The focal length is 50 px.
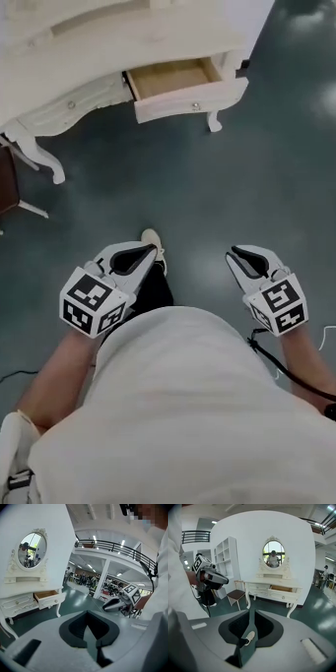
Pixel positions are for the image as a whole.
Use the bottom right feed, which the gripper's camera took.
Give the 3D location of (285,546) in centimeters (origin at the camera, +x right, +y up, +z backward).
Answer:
(61.5, 76.9, -65.3)

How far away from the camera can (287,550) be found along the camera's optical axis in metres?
0.657

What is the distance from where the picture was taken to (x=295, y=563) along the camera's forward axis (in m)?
0.690

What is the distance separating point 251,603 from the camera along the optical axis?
135.2cm

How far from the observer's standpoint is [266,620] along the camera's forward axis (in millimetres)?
70

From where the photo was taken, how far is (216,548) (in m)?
1.164

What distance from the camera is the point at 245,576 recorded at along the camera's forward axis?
141.4 centimetres

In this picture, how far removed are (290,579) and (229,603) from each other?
1.632 metres

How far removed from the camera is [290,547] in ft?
1.990

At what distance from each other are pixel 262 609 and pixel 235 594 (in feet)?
2.383

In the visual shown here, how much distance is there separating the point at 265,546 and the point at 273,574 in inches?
25.42

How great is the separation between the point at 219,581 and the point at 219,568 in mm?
1858

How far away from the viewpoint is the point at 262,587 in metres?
0.804

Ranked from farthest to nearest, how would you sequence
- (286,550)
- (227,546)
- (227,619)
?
(227,546)
(286,550)
(227,619)

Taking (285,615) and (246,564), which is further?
(246,564)

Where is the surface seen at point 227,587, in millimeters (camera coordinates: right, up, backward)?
(-615, 11, -1156)

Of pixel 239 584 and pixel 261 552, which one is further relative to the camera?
pixel 239 584
